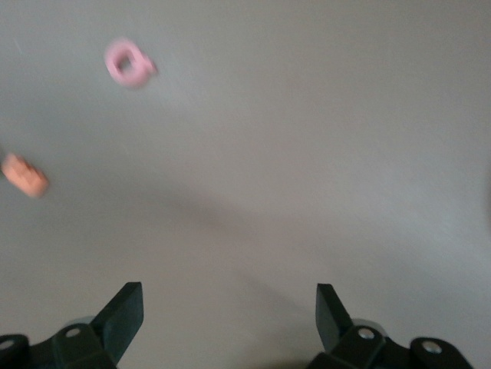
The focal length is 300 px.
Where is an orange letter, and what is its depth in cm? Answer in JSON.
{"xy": [24, 175], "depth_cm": 26.4}
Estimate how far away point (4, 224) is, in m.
0.278
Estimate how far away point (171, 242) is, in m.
0.269
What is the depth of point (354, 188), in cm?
25.3
